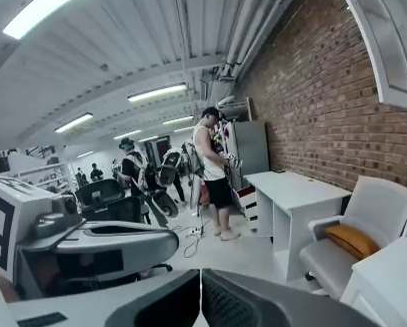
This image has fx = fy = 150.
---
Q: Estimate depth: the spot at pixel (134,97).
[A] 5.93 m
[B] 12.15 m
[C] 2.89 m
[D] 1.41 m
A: C
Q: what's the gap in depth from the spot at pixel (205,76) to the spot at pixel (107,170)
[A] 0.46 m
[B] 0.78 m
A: B
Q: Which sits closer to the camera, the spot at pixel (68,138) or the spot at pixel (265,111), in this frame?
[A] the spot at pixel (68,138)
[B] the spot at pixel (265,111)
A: B
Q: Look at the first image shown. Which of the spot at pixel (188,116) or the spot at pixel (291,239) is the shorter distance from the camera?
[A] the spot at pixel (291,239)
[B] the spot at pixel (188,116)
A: A
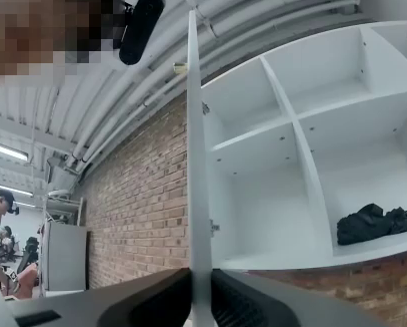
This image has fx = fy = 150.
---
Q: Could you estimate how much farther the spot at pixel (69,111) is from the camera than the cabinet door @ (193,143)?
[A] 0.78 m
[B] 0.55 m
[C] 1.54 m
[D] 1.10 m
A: C
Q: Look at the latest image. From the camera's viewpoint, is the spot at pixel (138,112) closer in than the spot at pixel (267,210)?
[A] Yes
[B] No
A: B
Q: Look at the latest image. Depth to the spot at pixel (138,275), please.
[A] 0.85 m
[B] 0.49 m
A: A
